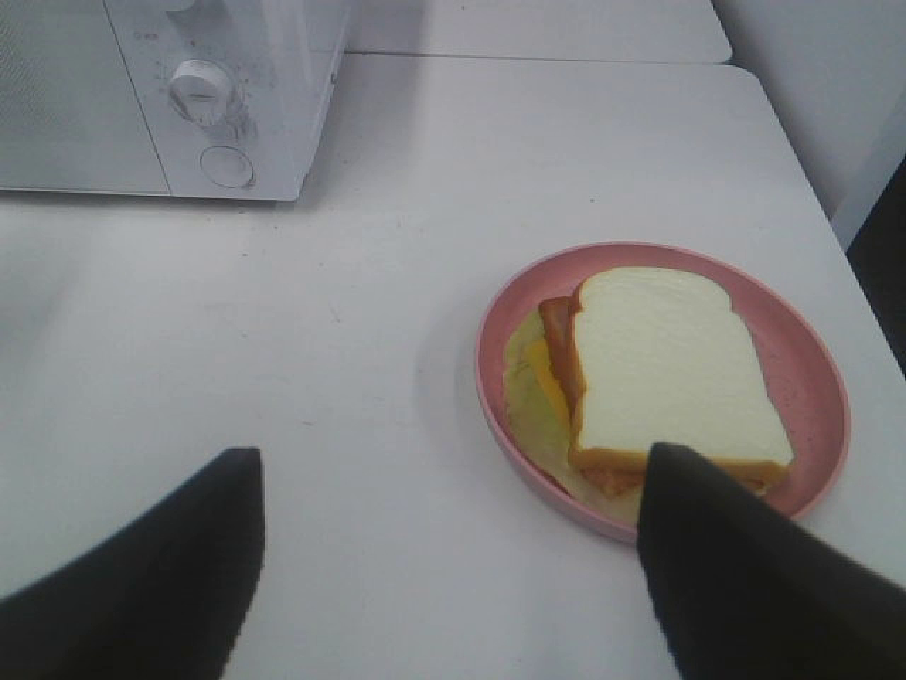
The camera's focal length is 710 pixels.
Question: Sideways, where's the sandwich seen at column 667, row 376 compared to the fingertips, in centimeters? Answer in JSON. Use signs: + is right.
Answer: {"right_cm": 12.0}

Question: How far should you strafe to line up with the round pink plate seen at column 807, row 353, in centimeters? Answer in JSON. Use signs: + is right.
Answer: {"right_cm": 21.7}

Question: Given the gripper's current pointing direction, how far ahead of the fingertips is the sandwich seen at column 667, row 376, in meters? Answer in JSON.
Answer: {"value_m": 0.240}

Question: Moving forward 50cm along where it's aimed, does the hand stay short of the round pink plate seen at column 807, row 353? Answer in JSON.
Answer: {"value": false}

